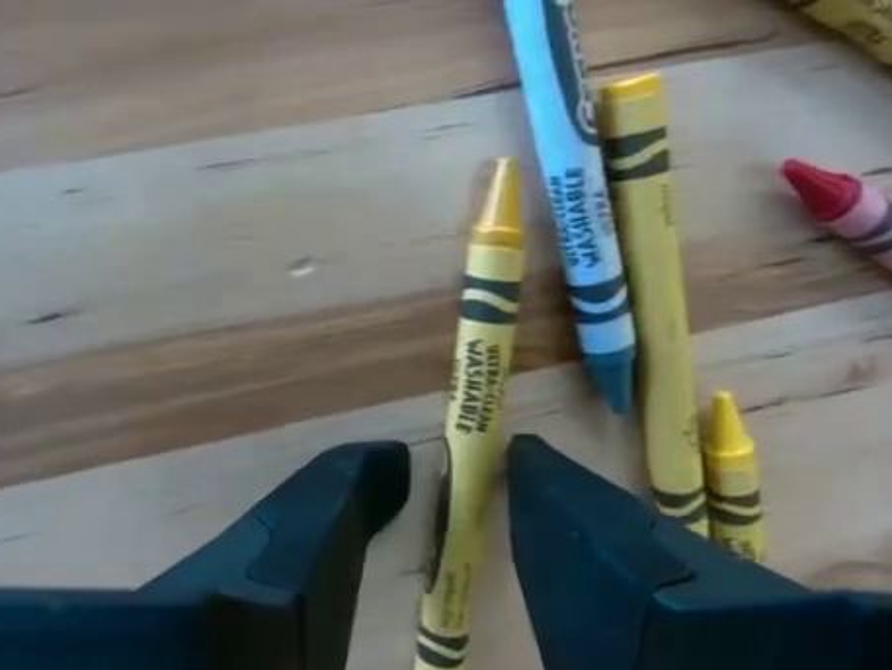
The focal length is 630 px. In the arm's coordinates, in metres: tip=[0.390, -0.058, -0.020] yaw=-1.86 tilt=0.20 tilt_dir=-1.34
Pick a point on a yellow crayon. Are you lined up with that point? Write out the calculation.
Yellow crayon: pixel (473, 391)
Going straight down, the gripper lands at: (441, 467)
Offset right in the picture ≈ 0.002 m
Offset up in the picture ≈ 0.017 m
Picture right, in the arm's axes = (cos(yaw), sin(yaw)) = (cos(-1.86), sin(-1.86)) = (-0.285, -0.958)
Picture up, in the arm's axes = (-sin(yaw), cos(yaw)) = (0.958, -0.285)
Move = offset right · picture right + offset up · picture up = 0.002 · (-0.285, -0.958) + 0.017 · (0.958, -0.285) = (0.016, -0.007) m
New position = tip + move = (0.390, -0.058) + (0.016, -0.007) = (0.406, -0.065) m
Length of the move = √(0.016² + (-0.007)²) = 0.017 m
Lined up (within 0.02 m)? 0.017 < 0.02, so yes
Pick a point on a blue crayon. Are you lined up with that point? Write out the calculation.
Blue crayon: pixel (574, 186)
Going straight down, the gripper lands at: (441, 467)
Offset right in the picture ≈ 0.014 m
Offset up in the picture ≈ 0.047 m
Picture right, in the arm's axes = (cos(yaw), sin(yaw)) = (cos(-1.86), sin(-1.86)) = (-0.285, -0.958)
Picture up, in the arm's axes = (-sin(yaw), cos(yaw)) = (0.958, -0.285)
Move = offset right · picture right + offset up · picture up = 0.014 · (-0.285, -0.958) + 0.047 · (0.958, -0.285) = (0.041, -0.027) m
New position = tip + move = (0.390, -0.058) + (0.041, -0.027) = (0.431, -0.085) m
Length of the move = √(0.041² + (-0.027)²) = 0.049 m
Lined up (within 0.02 m)? 0.049 ≥ 0.02, so no
